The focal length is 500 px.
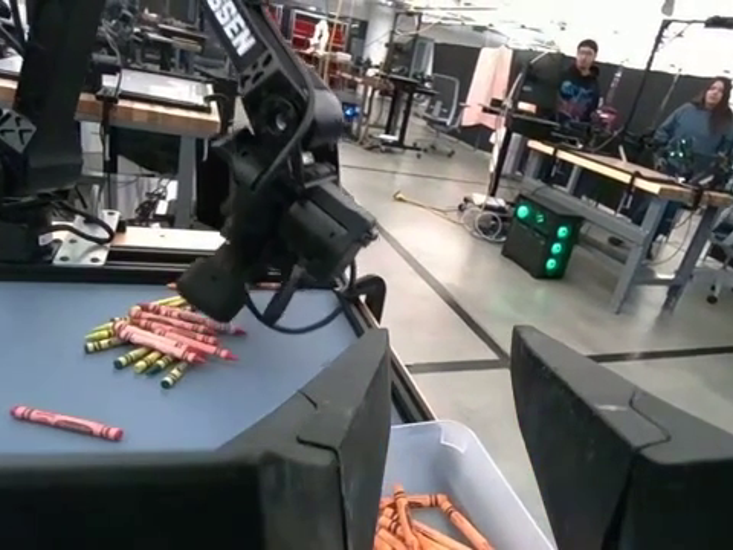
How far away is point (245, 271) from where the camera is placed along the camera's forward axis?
0.499 meters

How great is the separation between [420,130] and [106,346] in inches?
235.63

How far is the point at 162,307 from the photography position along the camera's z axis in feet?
1.777

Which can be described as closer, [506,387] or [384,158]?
[506,387]

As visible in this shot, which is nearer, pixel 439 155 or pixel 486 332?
pixel 486 332

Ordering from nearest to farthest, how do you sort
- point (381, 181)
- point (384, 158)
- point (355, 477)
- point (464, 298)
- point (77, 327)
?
point (355, 477), point (77, 327), point (464, 298), point (381, 181), point (384, 158)

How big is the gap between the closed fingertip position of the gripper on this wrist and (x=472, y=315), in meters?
2.581

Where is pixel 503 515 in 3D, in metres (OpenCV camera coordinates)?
(0.091, 0.160, 0.322)

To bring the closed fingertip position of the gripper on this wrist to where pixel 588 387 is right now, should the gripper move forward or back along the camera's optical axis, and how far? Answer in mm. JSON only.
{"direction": "back", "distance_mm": 36}

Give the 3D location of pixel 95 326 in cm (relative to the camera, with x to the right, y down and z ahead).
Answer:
(-27.2, 5.2, 51.7)

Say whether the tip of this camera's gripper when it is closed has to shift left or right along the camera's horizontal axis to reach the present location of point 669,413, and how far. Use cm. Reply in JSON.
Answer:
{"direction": "right", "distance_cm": 2.2}

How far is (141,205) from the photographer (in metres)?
2.571

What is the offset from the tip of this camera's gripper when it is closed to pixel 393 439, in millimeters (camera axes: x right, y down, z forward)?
(2, 102, 252)

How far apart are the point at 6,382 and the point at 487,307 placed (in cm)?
253.8

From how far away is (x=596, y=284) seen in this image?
3.424 metres

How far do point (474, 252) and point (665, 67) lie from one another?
2.029m

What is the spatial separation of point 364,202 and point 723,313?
111.72 inches

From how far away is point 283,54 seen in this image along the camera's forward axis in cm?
40.3

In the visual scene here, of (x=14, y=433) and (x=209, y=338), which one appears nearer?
(x=14, y=433)

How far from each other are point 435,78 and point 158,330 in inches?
213.44

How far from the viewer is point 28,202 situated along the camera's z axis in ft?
1.817

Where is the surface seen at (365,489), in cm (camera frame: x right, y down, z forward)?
(0.0, 3.4, 7.8)

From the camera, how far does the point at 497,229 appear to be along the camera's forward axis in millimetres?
3844

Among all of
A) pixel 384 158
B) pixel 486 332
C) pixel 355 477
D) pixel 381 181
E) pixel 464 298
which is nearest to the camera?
pixel 355 477

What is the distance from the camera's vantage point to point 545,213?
3.279 metres

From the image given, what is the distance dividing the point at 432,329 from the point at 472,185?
10.335ft

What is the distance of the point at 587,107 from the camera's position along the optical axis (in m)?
3.386
